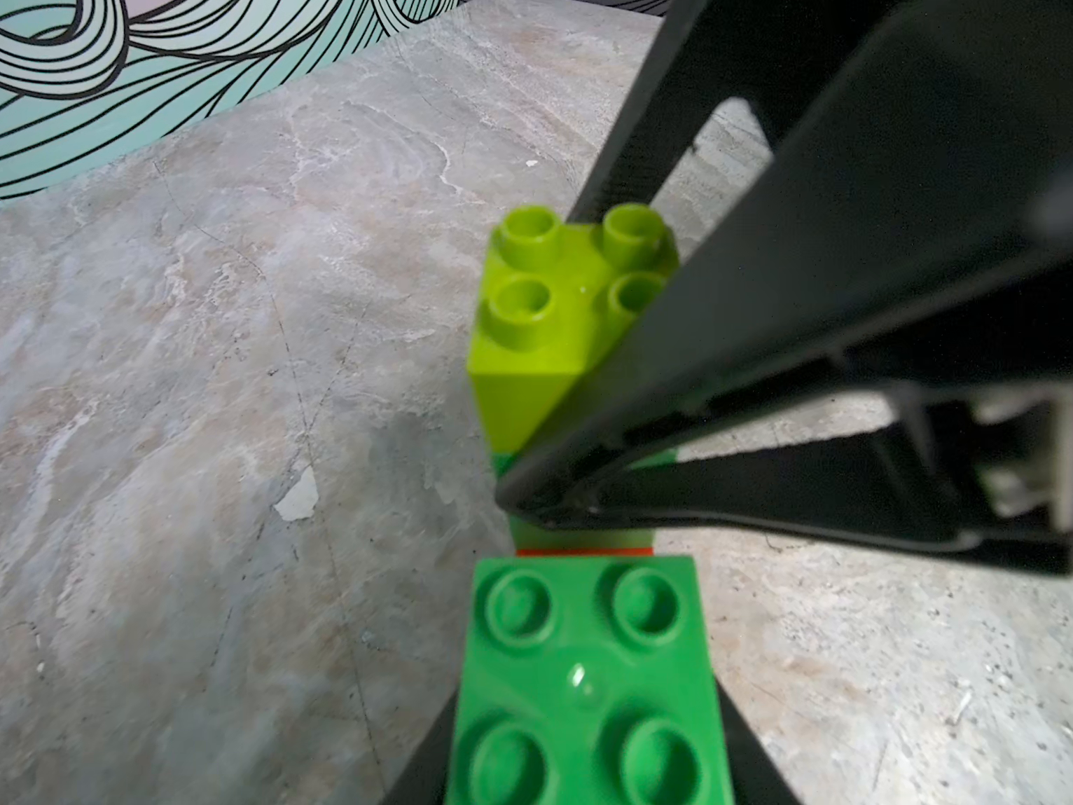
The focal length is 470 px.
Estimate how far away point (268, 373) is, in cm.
21.6
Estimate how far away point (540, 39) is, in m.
0.47
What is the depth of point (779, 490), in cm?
7.0
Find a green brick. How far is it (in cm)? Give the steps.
Location: (587, 712)
Endpoints: (461, 682), (714, 682)
Apparent size = 714 - 461 = 253 px
Physical size ≈ 3.1 cm
Distance = focal length * physical size / apparent size = 470 * 3.1 / 253 = 5.8 cm
